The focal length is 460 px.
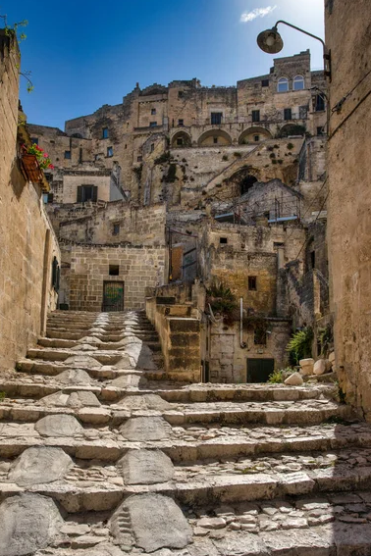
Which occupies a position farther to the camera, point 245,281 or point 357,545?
point 245,281

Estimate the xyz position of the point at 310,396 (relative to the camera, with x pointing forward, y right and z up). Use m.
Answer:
(6.33, 1.73, -1.64)

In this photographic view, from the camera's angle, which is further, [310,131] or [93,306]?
[310,131]

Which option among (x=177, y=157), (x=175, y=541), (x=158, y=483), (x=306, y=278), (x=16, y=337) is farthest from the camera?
(x=177, y=157)

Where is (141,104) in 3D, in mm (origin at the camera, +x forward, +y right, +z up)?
(59966, -5700, 22671)

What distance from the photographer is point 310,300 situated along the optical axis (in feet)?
61.8

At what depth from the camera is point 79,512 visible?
11.3ft

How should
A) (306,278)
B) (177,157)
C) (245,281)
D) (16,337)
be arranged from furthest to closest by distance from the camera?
(177,157) → (245,281) → (306,278) → (16,337)

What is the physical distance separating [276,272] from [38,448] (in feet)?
65.5

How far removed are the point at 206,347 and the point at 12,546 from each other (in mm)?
16550

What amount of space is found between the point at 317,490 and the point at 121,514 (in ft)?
5.58

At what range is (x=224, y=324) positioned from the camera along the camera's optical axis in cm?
2054

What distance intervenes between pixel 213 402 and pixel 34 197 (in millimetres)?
5133

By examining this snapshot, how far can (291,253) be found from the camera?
2784cm

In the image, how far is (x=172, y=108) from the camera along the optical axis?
59.0 meters

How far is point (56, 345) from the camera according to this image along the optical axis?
9.60 meters

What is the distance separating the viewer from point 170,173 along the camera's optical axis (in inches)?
1815

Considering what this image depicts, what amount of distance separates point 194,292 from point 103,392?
1441cm

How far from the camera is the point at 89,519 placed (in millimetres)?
3342

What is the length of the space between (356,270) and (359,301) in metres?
0.39

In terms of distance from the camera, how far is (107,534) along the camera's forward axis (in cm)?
314

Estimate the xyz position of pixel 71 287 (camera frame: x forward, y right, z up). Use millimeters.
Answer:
(21638, -5396, -463)

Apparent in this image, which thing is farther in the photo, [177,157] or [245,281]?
[177,157]
